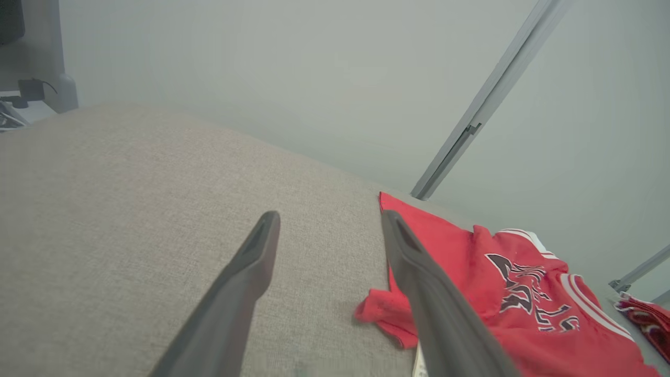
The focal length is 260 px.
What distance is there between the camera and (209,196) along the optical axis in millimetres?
254

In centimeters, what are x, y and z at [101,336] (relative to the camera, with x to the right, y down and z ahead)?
(-12.9, 8.5, 13.7)

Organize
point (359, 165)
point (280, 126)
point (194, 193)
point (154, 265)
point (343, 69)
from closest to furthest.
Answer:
point (154, 265), point (194, 193), point (343, 69), point (280, 126), point (359, 165)

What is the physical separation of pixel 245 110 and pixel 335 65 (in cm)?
24.2

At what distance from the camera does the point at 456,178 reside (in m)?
0.775

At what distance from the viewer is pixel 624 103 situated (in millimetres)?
635

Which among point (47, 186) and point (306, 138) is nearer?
point (47, 186)

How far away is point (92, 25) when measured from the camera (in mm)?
527

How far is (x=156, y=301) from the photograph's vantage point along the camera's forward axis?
0.531 ft

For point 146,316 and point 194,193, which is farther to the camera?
point 194,193

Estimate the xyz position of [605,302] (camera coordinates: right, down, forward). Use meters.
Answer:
(0.470, 0.207, 0.425)

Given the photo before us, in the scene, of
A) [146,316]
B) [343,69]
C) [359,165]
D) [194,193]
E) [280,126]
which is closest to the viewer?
[146,316]

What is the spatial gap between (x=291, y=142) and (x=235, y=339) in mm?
646

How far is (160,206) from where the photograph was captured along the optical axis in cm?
22.1

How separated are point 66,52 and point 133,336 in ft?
2.459

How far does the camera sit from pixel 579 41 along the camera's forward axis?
0.574 metres

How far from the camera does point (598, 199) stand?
78.3cm

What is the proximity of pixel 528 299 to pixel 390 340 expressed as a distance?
19.3 centimetres

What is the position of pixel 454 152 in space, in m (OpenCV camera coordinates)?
(0.339, -0.087, 0.734)

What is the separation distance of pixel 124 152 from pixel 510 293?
44.4 centimetres

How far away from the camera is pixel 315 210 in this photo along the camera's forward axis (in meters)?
0.299

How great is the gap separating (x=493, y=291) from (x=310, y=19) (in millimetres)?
573

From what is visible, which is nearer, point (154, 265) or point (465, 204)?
point (154, 265)
